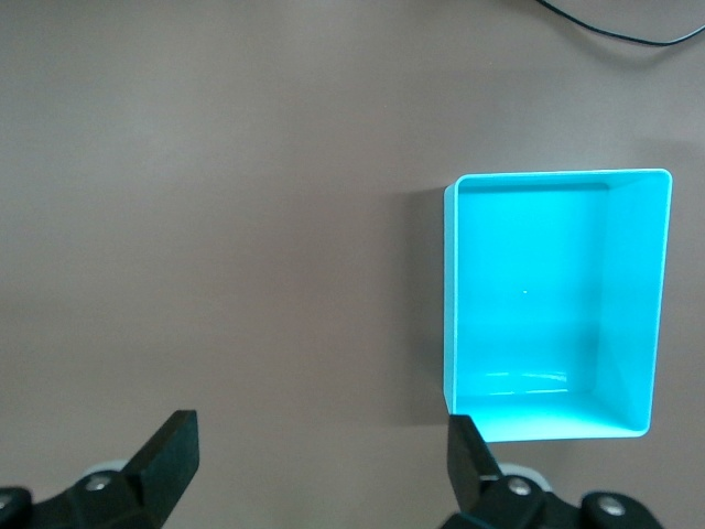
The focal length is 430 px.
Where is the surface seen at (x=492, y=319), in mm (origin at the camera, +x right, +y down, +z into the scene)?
(192, 74, 594)

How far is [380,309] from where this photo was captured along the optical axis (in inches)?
23.27

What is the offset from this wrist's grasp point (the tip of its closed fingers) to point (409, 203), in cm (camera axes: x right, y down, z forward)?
(8.3, -14.3, 40.3)

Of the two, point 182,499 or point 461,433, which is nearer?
point 461,433

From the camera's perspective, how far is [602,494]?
0.329ft

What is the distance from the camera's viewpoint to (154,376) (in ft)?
1.990

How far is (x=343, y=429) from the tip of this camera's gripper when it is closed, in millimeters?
491

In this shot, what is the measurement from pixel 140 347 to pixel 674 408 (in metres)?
0.776

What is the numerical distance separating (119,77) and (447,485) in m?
0.727

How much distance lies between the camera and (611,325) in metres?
0.577

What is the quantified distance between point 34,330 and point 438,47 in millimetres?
669

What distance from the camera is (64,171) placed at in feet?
1.831

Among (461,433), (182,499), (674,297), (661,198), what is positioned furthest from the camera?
(182,499)

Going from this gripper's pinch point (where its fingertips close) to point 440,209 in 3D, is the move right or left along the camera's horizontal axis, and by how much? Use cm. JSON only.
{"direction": "right", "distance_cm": 12.4}

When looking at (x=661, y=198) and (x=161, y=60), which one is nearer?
(x=661, y=198)

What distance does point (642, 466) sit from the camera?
0.632 m

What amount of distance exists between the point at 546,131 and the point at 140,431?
0.706 m

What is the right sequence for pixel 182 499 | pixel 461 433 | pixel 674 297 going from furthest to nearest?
pixel 182 499, pixel 674 297, pixel 461 433

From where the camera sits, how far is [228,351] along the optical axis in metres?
0.601

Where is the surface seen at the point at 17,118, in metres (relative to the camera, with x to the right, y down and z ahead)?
(-0.438, -0.191, 0.547)

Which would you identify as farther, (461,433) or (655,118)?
(655,118)

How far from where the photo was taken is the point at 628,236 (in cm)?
54.0

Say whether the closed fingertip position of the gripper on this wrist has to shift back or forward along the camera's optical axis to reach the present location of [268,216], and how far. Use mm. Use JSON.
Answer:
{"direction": "forward", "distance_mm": 406}

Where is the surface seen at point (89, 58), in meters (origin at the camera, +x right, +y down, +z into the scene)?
(-0.336, -0.263, 0.535)

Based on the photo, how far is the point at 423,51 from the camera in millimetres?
535

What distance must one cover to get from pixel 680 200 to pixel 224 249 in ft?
2.024

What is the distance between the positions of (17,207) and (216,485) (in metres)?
0.481
